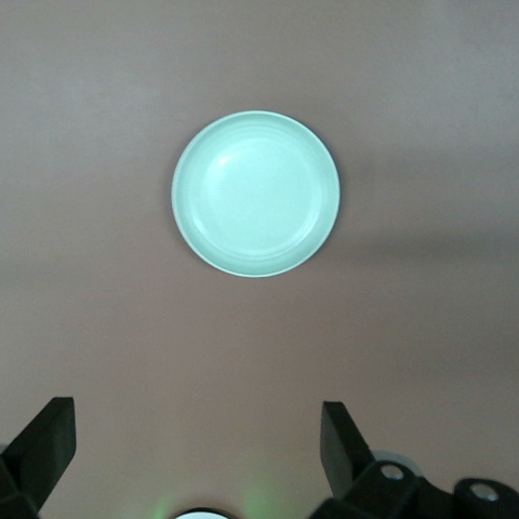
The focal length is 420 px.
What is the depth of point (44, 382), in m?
0.63
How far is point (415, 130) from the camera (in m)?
0.50
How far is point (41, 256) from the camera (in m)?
0.57
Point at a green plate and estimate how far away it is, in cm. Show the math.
Position in the image: (256, 186)
Edges: (172, 194), (338, 194)
Size in pixels = 338 − 172 = 166 px
Real size ≈ 20.1 cm
Distance from the camera = focal length × real size ÷ size in pixels = 420 × 20.1 ÷ 166 = 50.9 cm
